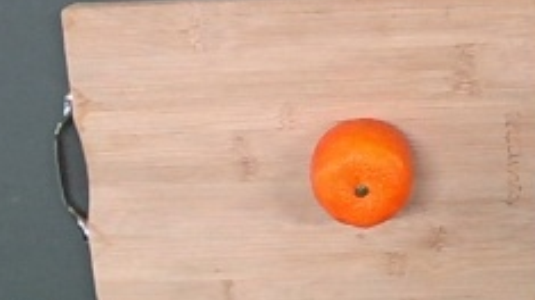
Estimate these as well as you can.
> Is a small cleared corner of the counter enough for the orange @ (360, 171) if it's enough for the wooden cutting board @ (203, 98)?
yes
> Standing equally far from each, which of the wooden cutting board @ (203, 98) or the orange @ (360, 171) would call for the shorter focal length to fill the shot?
the wooden cutting board
